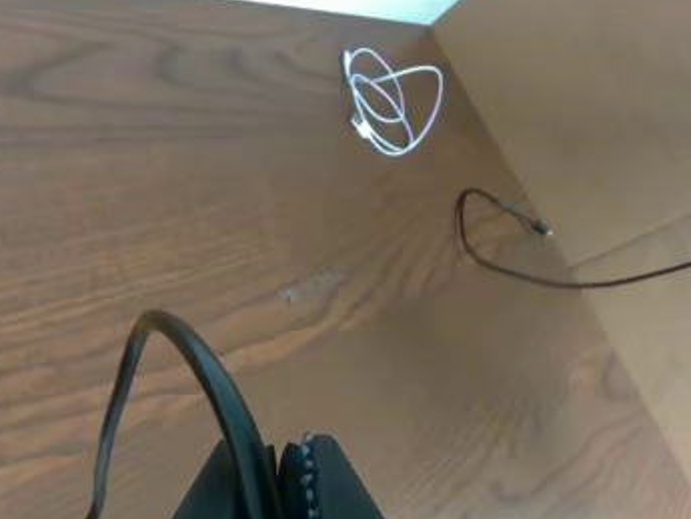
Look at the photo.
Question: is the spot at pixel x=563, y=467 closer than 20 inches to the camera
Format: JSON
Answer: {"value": false}

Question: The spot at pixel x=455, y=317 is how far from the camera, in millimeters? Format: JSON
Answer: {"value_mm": 684}

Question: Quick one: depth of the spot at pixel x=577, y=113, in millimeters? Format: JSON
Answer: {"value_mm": 892}

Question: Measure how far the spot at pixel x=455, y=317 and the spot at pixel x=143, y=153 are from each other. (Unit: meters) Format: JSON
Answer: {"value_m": 0.362}

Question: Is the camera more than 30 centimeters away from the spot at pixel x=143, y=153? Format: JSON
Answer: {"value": true}

